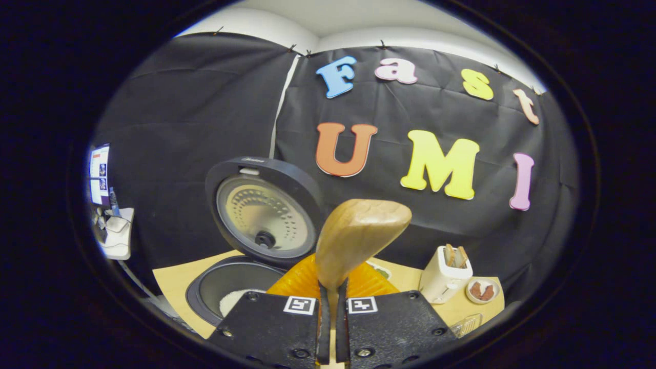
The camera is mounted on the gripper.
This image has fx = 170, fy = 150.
Input: Is point [468, 183] nearer the camera than point [354, 124] is? Write 1 for yes and 0 for no.
Output: 1
Input: How far does the camera sit from point [285, 66] (inches)? Number only.
Output: 34.0
Input: Is point [406, 98] less than 60 in out from the lens? Write 1 for yes and 0 for no.
Output: 1
Input: What's the camera's distance to point [268, 283] (inches)? Number only.
Output: 11.6
